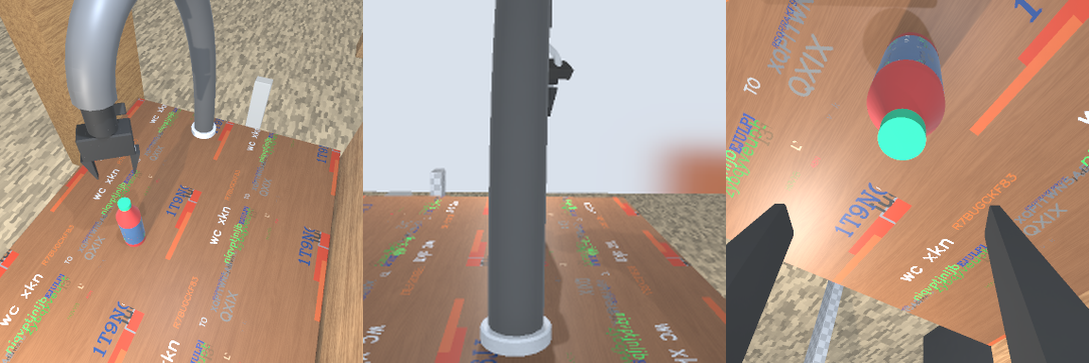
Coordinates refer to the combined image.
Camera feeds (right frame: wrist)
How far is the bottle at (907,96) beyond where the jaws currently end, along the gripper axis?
0.114 meters
